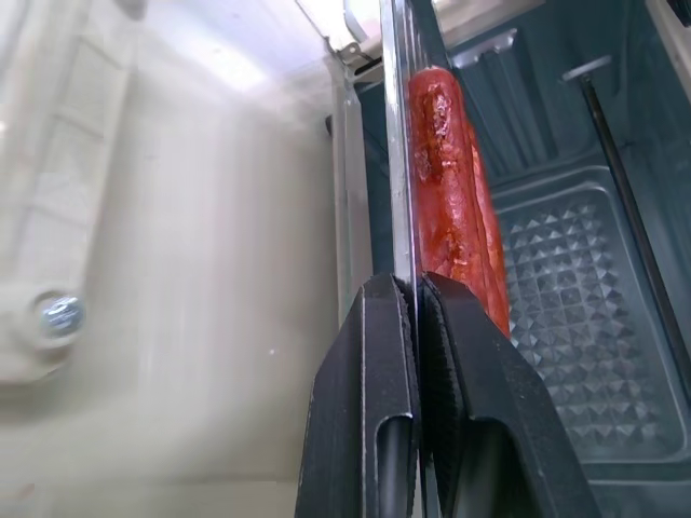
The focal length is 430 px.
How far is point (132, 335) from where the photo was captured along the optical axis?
142 mm

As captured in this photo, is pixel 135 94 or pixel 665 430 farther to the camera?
pixel 665 430

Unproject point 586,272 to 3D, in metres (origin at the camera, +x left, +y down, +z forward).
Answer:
(-0.180, 0.010, 0.310)

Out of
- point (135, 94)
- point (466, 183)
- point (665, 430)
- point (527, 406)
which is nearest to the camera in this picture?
point (527, 406)

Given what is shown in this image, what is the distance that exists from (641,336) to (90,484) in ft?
1.031

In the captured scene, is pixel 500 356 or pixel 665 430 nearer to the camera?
pixel 500 356

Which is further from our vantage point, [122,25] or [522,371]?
[122,25]

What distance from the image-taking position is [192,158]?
7.56 inches

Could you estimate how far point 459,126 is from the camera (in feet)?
0.429

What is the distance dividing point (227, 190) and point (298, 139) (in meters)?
0.090

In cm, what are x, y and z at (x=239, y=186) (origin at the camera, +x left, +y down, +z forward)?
(5.2, -3.7, 21.6)

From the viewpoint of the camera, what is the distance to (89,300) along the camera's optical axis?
13.1 centimetres

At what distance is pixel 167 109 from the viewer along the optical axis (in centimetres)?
18.5

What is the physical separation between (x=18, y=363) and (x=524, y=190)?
1.152ft

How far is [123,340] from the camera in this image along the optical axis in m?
0.139

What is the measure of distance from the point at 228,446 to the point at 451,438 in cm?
13.0

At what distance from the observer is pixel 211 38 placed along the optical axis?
0.229 meters

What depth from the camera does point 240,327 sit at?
0.621ft

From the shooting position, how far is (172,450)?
144mm

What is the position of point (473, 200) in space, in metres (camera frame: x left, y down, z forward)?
(-0.037, -0.017, 0.119)

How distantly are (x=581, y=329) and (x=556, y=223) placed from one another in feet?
0.278

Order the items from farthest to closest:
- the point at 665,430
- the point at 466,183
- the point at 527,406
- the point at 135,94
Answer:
the point at 665,430 → the point at 135,94 → the point at 466,183 → the point at 527,406

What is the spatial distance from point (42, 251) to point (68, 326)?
23mm
